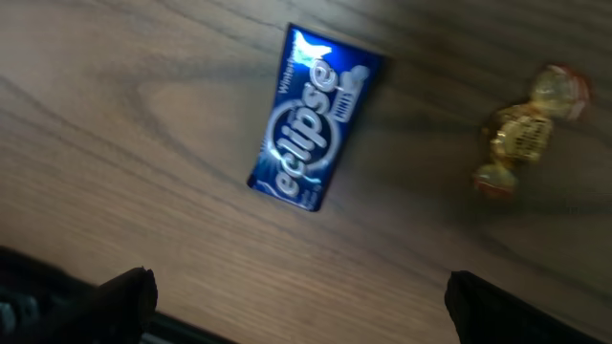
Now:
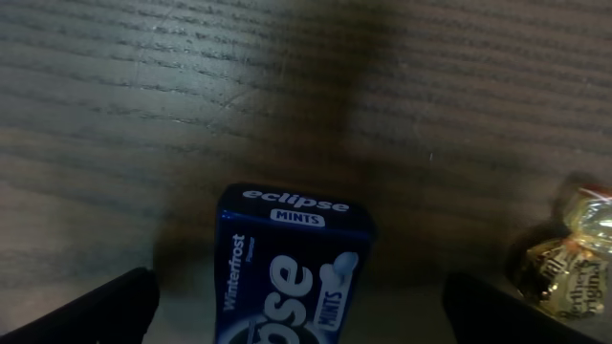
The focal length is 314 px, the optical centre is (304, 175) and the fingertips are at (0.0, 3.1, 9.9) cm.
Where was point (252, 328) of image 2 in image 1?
[293, 108]
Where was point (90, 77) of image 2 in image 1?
out of view
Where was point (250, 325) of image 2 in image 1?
[292, 106]
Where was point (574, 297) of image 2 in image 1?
[517, 143]
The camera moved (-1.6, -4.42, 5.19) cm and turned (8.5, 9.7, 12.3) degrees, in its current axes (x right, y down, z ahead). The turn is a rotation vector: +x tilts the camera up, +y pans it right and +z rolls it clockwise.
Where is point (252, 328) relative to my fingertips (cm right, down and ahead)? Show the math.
In image 1: (293, 108)
Lens distortion: small
With the camera's turn undone = (293, 108) rotated by (-8.5, -9.7, -12.3) degrees = (231, 164)
Disparity in y = 164 − 328 = -164 px
Pixels from centre = 164 − 175 = -11 px
Depth = (focal length × move down − pixels from centre × move ahead) / disparity = (314 × (-4.42) − (-11) × 5.19) / (-164) = (-1387.88 − (-57.09)) / (-164) = -1330.79 / (-164) = 8.1 cm
Right of the camera = (x − centre x) × depth / focal length = (252 − 304) × 8.1 / 314 = -1.3 cm
Down from the camera = (y − centre y) × depth / focal length = (328 − 175) × 8.1 / 314 = 3.9 cm
Offset = (right, down, depth) − fingertips = (-1.3, 3.9, 8.1) − (0.0, 3.1, 9.9) = (-1.3, 0.8, -1.8) cm
Between the fingers? yes
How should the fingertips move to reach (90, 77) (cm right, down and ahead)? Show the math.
In image 1: out of view, so can't triangulate
Depth ≈ 8.4 cm
Right of the camera = (x − centre x) × depth / focal length = (90 − 304) × 8.4 / 314 = -5.7 cm
Down from the camera = (y − centre y) × depth / focal length = (77 − 175) × 8.4 / 314 = -2.6 cm
Offset = (right, down, depth) − fingertips = (-5.7, -2.6, 8.4) − (0.0, 3.1, 9.9) = (-5.7, -5.7, -1.5) cm
Between the fingers? no
